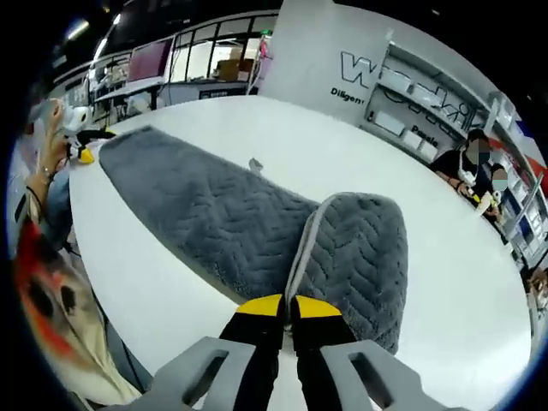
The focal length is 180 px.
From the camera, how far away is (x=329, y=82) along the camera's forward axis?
2.032 metres

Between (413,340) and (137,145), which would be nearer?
(413,340)

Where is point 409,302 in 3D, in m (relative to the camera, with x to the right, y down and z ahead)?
(0.160, 0.114, 0.169)

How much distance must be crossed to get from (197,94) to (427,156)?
2.974 m

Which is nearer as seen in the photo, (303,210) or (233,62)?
(303,210)

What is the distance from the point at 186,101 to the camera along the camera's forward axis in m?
1.813

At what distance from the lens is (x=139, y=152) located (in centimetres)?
27.1

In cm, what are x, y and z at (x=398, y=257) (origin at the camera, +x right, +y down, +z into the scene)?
(11.4, 4.4, 15.0)

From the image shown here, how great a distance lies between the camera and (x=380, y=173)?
444 mm

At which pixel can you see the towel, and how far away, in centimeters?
(214, 215), 20.3 centimeters

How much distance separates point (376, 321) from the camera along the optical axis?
0.117 m

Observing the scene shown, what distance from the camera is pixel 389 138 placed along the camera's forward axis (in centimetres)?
179.9

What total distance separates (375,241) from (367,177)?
10.88 inches

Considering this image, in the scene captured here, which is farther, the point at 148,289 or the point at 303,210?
the point at 303,210

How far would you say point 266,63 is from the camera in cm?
196.8

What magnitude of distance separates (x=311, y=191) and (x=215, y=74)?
3.782 metres

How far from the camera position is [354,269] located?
0.506 feet

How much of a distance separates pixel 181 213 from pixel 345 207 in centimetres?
19.0
